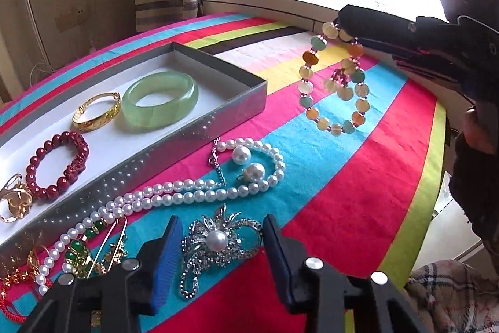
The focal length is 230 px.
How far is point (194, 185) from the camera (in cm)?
15.0
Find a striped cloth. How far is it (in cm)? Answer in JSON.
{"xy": [352, 200], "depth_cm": 14.3}
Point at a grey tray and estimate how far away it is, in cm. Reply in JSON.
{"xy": [165, 154], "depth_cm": 15.6}
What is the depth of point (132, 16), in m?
0.894
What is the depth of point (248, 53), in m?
0.308
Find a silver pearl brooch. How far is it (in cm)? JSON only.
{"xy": [218, 240], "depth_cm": 11.7}
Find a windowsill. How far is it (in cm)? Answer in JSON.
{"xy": [260, 0], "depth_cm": 45.9}
